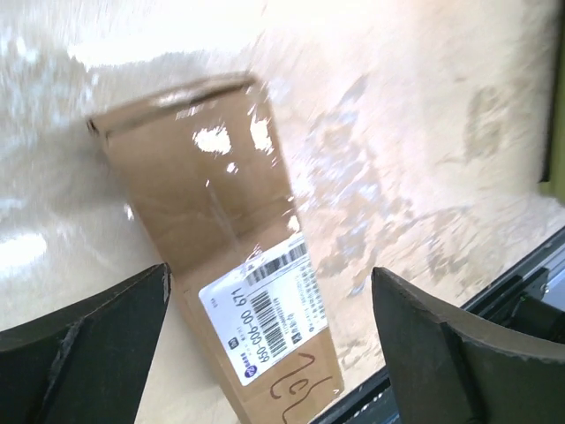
<question>Compared with the gripper, is the box seen at column 192, row 149 farther left?
A. No
B. Yes</question>
<answer>B.</answer>
<question>the spot where the box seen at column 192, row 149 is: what camera-relative move (left/right, up/down, forward/back) gets the white label seen at column 263, row 308 there?
A. 3 centimetres to the right, 8 centimetres up and 5 centimetres back
B. 3 centimetres to the left, 8 centimetres up and 5 centimetres back
C. 3 centimetres to the right, 8 centimetres down and 5 centimetres back
D. 3 centimetres to the left, 8 centimetres down and 5 centimetres back</question>
<answer>B.</answer>
